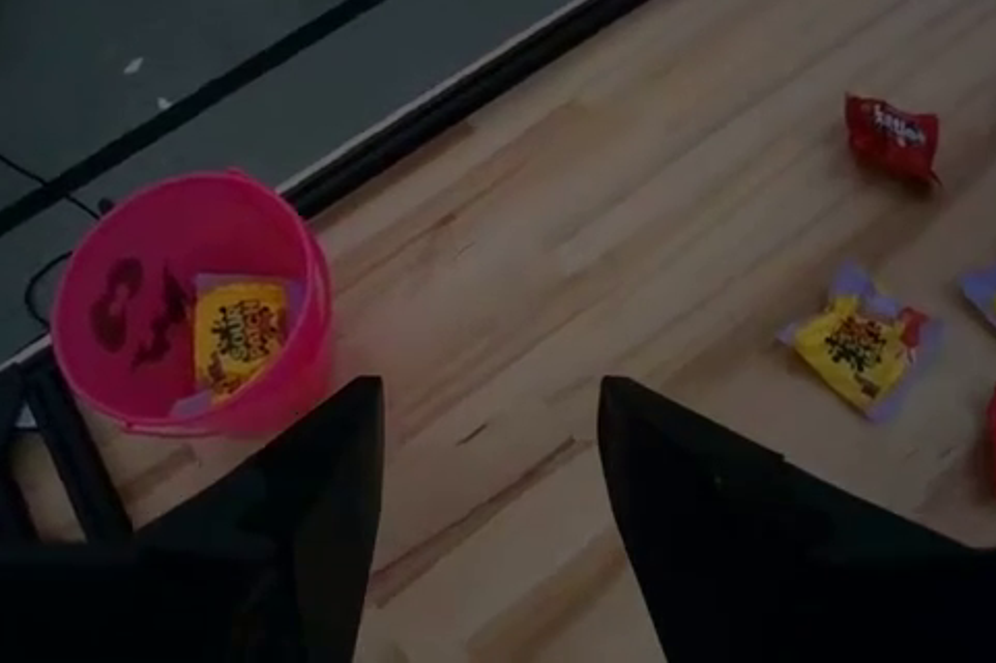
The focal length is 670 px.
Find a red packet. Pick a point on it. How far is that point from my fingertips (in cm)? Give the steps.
Where the fingertips would meet: pixel (497, 413), depth: about 11.0 cm
Red packet: pixel (893, 135), depth: about 45.8 cm
Forward = object depth - fingertip depth = 45.8 - 11.0 = 34.8 cm
Right of the fingertips: about 30.6 cm
Down from the fingertips: about -13.0 cm
Distance = sqrt(forward^2 + right^2 + down^2) = sqrt(34.8^2 + 30.6^2 + (-13.0)^2) = 48.1 cm
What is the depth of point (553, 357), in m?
0.436
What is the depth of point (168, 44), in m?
1.765
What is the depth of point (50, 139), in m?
1.675
